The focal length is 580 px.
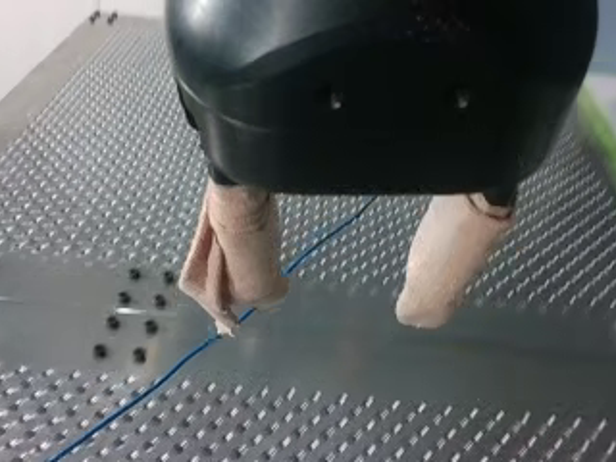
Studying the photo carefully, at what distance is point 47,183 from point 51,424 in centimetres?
30.6

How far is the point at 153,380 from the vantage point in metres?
0.439

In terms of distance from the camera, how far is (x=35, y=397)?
0.422m

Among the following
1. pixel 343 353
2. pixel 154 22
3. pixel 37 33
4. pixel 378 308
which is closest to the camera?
pixel 343 353

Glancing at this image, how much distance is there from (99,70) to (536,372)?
72.0 cm

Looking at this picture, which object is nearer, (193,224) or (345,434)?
(345,434)

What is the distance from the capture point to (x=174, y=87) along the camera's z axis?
848 millimetres

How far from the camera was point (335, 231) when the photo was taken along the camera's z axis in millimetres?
606

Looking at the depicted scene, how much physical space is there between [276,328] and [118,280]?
150 mm

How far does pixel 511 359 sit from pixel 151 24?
85.2 centimetres

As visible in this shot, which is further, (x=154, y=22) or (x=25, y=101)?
(x=154, y=22)

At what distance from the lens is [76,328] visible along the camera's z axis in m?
0.472

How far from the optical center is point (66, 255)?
540 mm

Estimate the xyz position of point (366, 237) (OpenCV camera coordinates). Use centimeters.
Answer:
(6.1, 0.7, 60.3)

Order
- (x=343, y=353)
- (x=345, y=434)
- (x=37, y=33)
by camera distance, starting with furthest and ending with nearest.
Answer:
1. (x=37, y=33)
2. (x=343, y=353)
3. (x=345, y=434)

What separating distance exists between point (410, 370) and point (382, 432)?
6.5 cm

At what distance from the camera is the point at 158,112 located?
2.564 ft

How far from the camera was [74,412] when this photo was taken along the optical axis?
0.415 metres

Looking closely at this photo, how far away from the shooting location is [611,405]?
1.504 ft

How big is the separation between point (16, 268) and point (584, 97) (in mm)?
869

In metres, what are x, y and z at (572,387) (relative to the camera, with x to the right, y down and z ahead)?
(0.214, 0.127, 0.469)

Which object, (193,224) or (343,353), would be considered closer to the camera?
(343,353)

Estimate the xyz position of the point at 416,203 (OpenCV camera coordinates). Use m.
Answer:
(0.123, -0.032, 0.663)
